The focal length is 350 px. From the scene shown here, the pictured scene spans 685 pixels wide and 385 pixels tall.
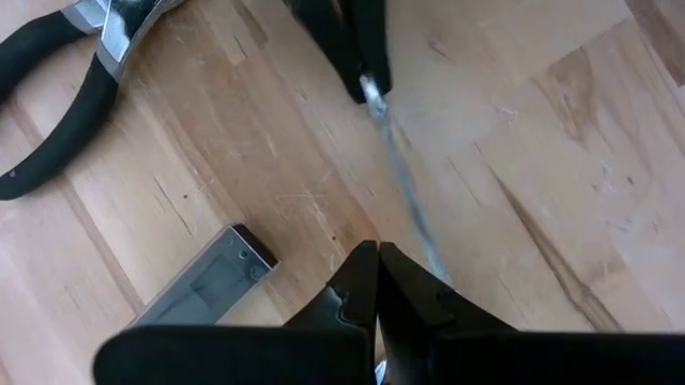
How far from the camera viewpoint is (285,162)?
14.0 centimetres

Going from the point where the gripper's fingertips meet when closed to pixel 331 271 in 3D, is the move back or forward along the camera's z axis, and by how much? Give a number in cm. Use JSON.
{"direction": "forward", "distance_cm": 3.1}

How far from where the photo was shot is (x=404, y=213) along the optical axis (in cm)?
13.7

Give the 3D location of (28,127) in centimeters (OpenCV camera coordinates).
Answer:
(-13.8, -2.9, 15.0)

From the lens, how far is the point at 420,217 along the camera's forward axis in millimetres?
136

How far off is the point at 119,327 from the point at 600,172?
8.17 inches

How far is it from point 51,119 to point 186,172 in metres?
0.066

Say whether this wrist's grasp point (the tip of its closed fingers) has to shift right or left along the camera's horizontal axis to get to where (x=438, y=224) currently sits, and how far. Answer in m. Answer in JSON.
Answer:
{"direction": "right", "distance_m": 0.027}

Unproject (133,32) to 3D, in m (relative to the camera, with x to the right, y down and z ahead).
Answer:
(-0.082, -0.063, 0.134)

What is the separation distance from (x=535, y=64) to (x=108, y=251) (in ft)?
0.626

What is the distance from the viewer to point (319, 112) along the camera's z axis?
13.8 centimetres

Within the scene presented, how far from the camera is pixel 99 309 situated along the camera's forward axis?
0.151 m

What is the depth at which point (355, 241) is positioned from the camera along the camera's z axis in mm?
139

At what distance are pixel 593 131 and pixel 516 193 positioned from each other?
0.118 feet

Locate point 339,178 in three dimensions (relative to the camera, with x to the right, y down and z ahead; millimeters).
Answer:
(-2, -7, 138)

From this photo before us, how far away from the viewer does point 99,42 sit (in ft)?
0.439

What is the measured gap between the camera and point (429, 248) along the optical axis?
0.447ft

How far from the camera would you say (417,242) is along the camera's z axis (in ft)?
0.448

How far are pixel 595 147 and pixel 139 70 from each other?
18.4 cm

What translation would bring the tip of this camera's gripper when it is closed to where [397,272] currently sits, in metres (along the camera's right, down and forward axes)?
(0.002, 0.000, -0.028)

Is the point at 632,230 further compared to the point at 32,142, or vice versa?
the point at 32,142

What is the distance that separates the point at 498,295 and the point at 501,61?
90 mm

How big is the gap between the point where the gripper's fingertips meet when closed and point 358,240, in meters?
0.030
